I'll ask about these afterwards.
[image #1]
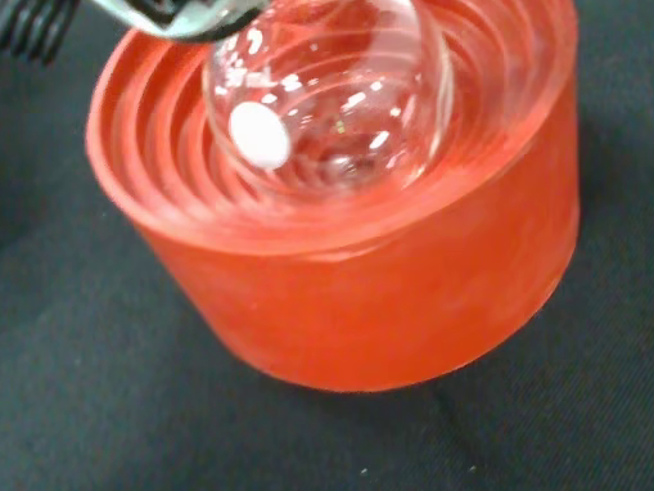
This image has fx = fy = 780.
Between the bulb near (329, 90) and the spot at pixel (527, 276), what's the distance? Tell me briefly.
It's about 5.1 cm.

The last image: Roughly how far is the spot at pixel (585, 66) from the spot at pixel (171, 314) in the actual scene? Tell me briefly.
roughly 12.0 cm

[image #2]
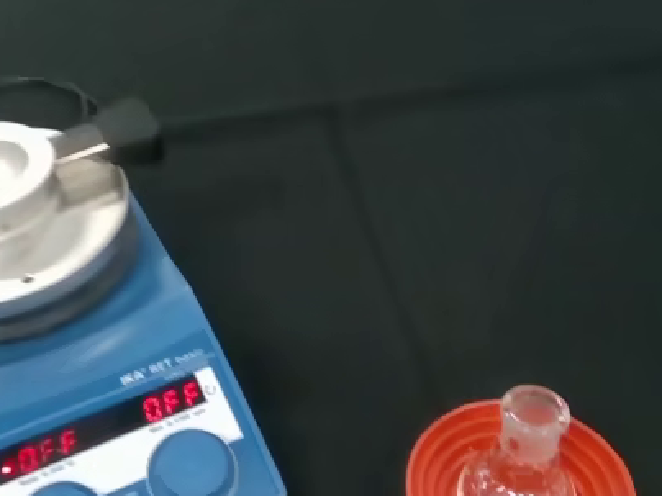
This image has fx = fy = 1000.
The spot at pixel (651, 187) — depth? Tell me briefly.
Somewhere near 65.8 cm.

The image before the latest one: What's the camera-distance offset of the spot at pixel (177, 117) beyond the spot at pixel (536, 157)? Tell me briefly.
Close to 3.6 cm.

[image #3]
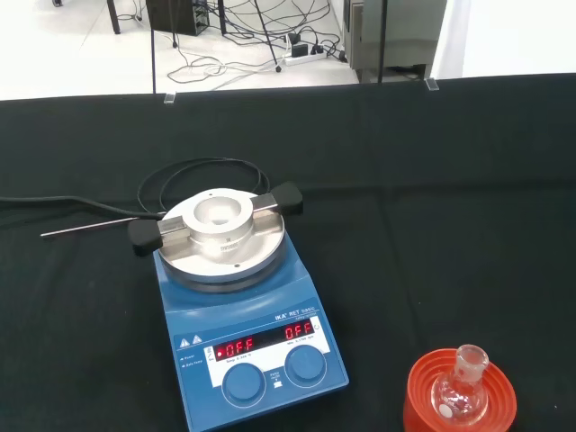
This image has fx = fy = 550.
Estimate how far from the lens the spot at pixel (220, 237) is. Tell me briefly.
Around 57.4 cm.

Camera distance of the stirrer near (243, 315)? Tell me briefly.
I'd estimate 56.4 cm.

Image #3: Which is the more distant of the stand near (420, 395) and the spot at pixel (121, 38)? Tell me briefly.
That would be the spot at pixel (121, 38).

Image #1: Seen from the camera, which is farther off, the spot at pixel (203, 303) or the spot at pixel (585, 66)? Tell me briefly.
That's the spot at pixel (585, 66).

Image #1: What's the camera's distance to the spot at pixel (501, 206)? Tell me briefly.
It's roughly 12.8 cm from the lens.

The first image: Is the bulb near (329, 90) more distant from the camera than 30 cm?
no

